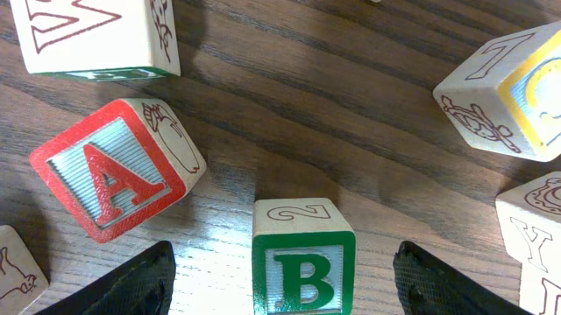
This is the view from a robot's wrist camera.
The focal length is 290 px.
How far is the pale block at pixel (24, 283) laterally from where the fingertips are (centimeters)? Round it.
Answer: Left by 9 cm.
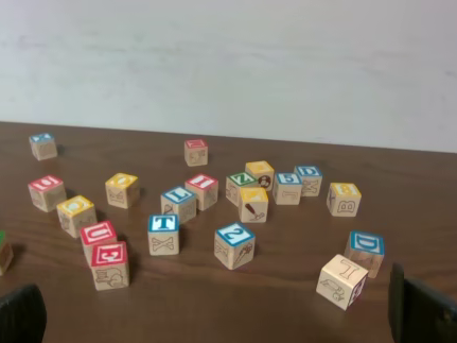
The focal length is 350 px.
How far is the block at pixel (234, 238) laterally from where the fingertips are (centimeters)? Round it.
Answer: Right by 2 cm.
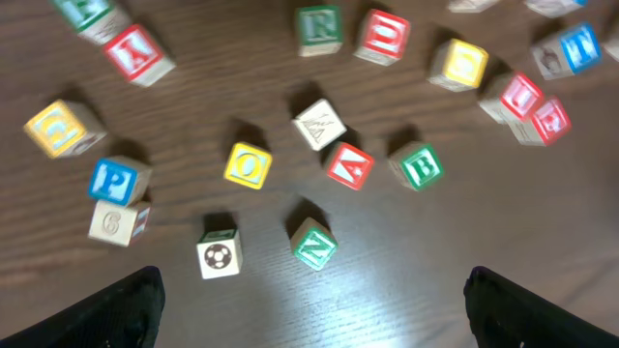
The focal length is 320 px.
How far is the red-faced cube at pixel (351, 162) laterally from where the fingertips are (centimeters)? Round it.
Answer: Right by 3 cm.
